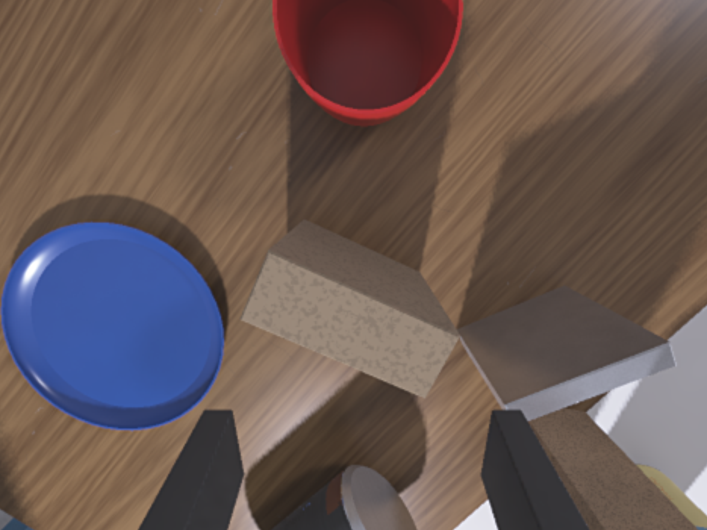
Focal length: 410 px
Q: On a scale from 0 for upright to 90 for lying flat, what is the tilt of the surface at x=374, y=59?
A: 90°.
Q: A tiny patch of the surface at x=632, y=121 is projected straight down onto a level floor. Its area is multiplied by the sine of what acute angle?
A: 90°.
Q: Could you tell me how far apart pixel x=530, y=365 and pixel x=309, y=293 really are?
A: 4.6 inches.
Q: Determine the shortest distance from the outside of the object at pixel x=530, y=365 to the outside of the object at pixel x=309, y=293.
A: 1.5 inches.
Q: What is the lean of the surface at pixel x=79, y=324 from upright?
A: 90°.
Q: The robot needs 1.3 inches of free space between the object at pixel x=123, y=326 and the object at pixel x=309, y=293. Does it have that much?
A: Yes.
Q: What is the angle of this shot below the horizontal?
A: 78°.
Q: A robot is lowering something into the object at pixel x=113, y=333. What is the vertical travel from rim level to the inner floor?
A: 0.4 inches.
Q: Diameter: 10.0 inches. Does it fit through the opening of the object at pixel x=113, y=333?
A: No.
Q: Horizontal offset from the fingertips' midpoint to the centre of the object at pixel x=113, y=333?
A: 6.2 inches.
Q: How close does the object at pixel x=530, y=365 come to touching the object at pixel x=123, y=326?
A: 5.9 inches.
